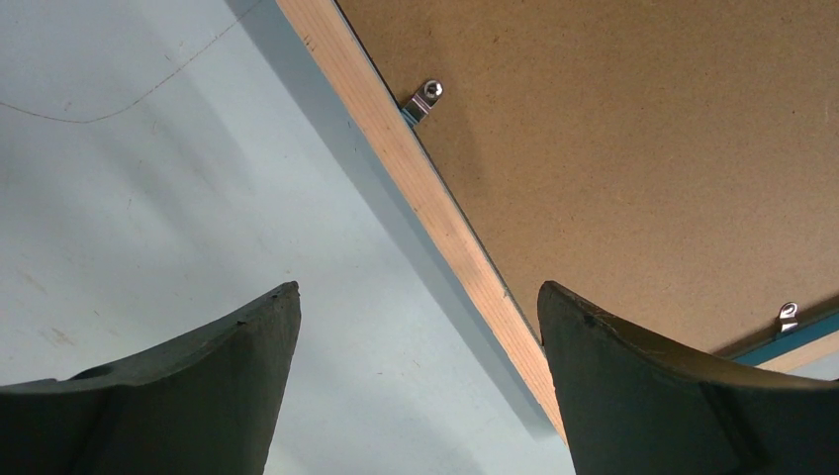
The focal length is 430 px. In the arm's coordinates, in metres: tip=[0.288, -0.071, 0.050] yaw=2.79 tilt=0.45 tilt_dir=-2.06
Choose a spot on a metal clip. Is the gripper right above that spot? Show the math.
Metal clip: pixel (420, 103)
Going straight down, the gripper lands at: (412, 242)
Offset right in the image ≈ 0.004 m
Offset up in the image ≈ 0.060 m
Image right, in the arm's axes = (cos(yaw), sin(yaw)) = (cos(2.79), sin(2.79)) = (-0.939, 0.344)
Image up, in the arm's axes = (-sin(yaw), cos(yaw)) = (-0.344, -0.939)
Move = offset right · image right + offset up · image up = 0.004 · (-0.939, 0.344) + 0.060 · (-0.344, -0.939) = (-0.024, -0.055) m
New position = tip + move = (0.288, -0.071) + (-0.024, -0.055) = (0.264, -0.126) m
Distance to move = √((-0.024)² + (-0.055)²) = 0.060 m
Lined up (within 0.02 m)? 0.060 ≥ 0.02, so no
